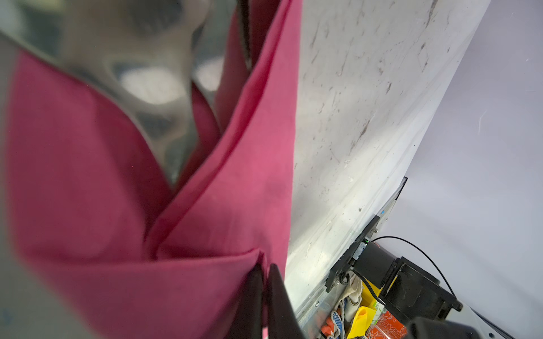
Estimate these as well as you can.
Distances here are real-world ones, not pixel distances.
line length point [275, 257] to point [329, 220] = 10.9 centimeters
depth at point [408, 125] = 27.9 centimeters
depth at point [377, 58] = 12.0 centimeters
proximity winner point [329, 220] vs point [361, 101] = Point [361, 101]
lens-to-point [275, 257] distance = 10.6 centimeters
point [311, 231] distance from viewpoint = 17.1 centimeters
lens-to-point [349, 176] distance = 18.0 centimeters
